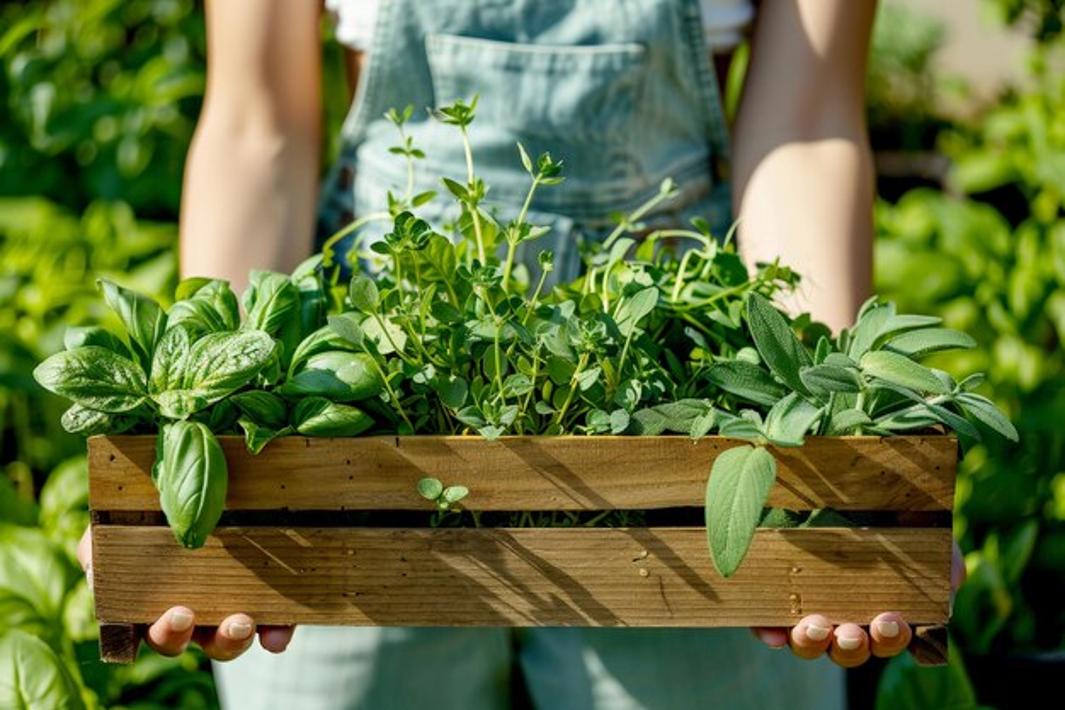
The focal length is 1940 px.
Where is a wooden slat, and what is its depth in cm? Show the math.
Location: (538, 470)
Endpoints: (89, 463), (953, 470)
Apparent size = sqrt((953 - 89)^2 + (470 - 463)^2) = 864 px
Real size: about 39.8 cm
Depth = focal length * real size / apparent size = 1940 * 39.8 / 864 = 89.4 cm
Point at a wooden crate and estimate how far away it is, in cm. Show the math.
Location: (524, 566)
Endpoints: (96, 538), (946, 532)
Apparent size = sqrt((946 - 96)^2 + (538 - 532)^2) = 850 px
Real size: about 39.7 cm
Depth = focal length * real size / apparent size = 1940 * 39.7 / 850 = 90.6 cm
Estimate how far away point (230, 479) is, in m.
0.896
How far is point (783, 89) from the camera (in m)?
1.140
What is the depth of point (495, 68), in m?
1.123
